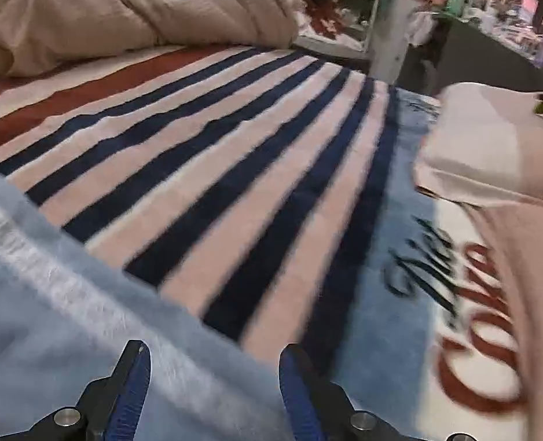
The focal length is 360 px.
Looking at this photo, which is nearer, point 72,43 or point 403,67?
point 72,43

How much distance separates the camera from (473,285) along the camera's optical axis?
311 mm

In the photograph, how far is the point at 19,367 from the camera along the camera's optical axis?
0.142 metres

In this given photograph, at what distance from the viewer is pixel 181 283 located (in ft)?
0.785

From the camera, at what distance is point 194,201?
1.032 ft

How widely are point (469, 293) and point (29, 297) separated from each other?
0.361 m

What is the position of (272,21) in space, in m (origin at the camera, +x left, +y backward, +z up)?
(-0.023, -0.804, 0.505)

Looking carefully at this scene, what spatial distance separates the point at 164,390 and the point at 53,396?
0.199 ft

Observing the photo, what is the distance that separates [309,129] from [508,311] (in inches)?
13.84

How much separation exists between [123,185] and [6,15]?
16.50 inches

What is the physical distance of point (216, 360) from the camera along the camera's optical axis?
19.2cm

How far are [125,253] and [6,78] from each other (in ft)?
1.603

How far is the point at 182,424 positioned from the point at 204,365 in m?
0.039

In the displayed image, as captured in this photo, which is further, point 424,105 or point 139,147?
point 424,105

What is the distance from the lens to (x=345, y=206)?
36.4cm

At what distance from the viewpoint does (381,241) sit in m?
0.332

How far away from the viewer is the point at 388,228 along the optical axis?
1.154 ft

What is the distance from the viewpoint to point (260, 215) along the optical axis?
0.320 metres

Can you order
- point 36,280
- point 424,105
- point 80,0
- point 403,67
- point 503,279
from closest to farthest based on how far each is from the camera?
point 36,280
point 503,279
point 80,0
point 424,105
point 403,67

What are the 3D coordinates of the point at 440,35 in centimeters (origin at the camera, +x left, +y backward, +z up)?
(-68.4, -114.4, 72.8)

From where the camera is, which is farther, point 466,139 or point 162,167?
point 466,139

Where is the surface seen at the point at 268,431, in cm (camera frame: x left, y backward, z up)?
(-0.2, -16.4, -11.0)

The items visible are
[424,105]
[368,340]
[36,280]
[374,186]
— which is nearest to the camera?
[36,280]
